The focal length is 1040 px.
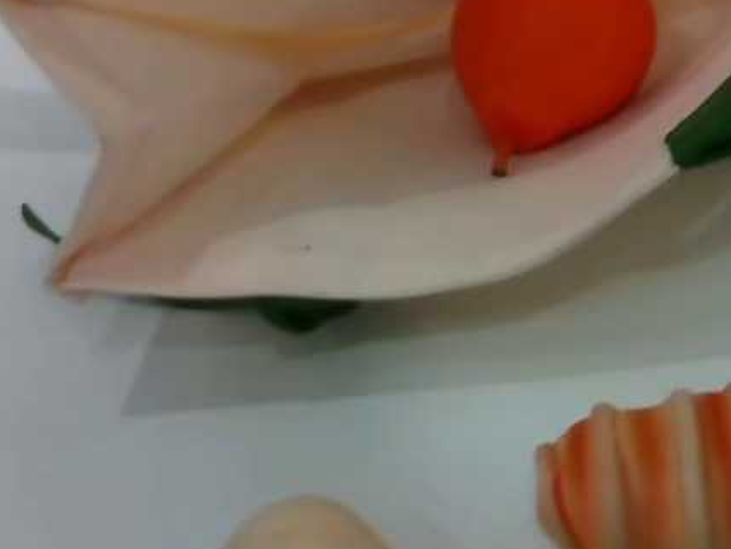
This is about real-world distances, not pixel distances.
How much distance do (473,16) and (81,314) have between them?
0.667 ft

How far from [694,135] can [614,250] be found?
0.191 feet

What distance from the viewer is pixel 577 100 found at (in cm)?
40.4

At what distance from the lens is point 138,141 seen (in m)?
0.394

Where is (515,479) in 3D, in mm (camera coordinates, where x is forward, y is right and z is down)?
(314, 46, 63)

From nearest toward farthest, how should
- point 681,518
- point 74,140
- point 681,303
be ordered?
point 681,518, point 681,303, point 74,140

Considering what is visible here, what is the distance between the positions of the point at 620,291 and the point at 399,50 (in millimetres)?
164

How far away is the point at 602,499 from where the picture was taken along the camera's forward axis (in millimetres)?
257

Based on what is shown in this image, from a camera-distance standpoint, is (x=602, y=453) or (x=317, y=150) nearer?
(x=602, y=453)

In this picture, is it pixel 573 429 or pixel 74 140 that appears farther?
pixel 74 140

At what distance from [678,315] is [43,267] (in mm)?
287

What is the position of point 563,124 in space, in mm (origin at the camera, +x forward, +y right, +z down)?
(408, 78, -59)

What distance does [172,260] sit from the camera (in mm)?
400

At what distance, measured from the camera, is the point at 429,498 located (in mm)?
317

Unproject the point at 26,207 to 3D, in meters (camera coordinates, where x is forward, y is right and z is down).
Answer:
(0.518, -0.163, -0.032)

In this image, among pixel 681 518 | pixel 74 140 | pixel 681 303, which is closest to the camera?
pixel 681 518

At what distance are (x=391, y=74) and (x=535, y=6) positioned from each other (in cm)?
9.7

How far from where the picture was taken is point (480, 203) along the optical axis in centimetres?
39.7

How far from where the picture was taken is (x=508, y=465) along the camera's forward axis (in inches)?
12.55

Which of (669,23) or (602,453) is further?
(669,23)

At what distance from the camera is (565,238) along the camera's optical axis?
35.6cm

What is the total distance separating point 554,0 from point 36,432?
0.253 m

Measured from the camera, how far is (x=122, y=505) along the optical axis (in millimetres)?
352
